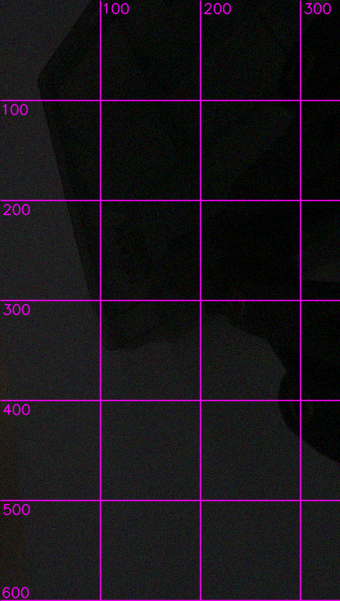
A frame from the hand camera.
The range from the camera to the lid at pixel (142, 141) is 0.164 metres.
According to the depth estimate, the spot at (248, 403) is 0.149 metres from the camera.
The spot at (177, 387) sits 0.172 metres from the camera.
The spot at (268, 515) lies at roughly 0.138 metres from the camera.
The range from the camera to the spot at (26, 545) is 0.221 metres.
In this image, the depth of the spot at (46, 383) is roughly 0.234 metres.
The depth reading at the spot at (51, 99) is 0.203 metres.
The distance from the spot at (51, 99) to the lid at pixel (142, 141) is 0.089 metres.
